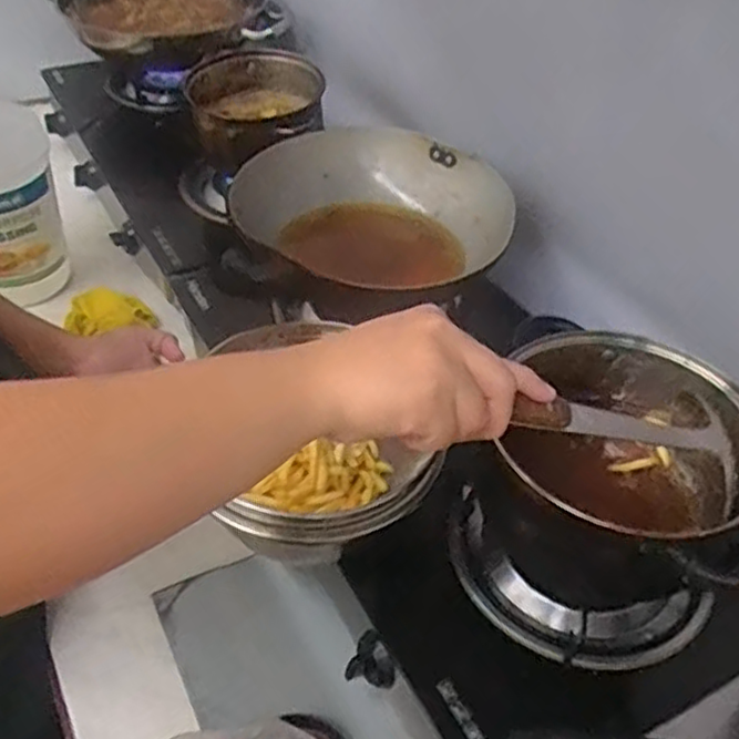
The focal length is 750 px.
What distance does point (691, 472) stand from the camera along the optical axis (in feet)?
2.060

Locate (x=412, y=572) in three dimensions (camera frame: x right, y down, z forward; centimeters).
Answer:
(4.1, 19.1, 69.8)

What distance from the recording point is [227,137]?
0.988m

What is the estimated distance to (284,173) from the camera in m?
0.896

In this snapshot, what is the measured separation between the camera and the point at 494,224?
0.873 m

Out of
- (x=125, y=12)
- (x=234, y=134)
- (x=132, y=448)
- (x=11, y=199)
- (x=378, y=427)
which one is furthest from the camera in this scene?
(x=125, y=12)

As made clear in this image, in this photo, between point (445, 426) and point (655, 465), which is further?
point (655, 465)

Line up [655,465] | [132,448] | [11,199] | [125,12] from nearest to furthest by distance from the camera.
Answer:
[132,448], [655,465], [11,199], [125,12]

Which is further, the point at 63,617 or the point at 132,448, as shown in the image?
the point at 63,617

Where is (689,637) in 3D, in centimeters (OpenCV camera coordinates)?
(26.5, 22.2, 61.9)

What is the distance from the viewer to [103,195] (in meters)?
1.127

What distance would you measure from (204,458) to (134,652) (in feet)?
1.497

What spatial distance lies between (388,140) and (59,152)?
61.2 centimetres

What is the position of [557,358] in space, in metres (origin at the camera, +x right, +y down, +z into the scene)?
(0.160, -0.009, 0.644)

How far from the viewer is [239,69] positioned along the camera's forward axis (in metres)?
1.040

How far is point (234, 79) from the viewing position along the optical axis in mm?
1048

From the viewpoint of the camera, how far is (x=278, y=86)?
42.77 inches

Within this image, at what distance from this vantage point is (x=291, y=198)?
2.994 ft

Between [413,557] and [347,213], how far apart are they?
0.442 metres

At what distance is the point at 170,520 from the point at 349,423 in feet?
0.316

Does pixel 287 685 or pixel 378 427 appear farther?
pixel 287 685

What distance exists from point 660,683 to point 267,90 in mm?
878

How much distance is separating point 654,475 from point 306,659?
0.337 meters
